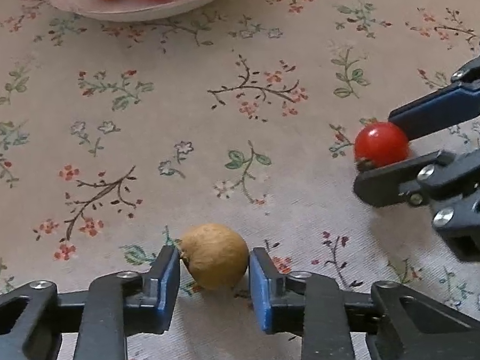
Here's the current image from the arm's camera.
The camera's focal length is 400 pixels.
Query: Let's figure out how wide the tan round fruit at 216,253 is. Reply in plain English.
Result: The width across the tan round fruit at 216,253 works out to 2.5 cm.
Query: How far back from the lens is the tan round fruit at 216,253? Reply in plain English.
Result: Seen from the camera, the tan round fruit at 216,253 lies at a depth of 15.2 cm.
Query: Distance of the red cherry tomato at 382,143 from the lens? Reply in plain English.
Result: The camera is separated from the red cherry tomato at 382,143 by 17.5 cm.
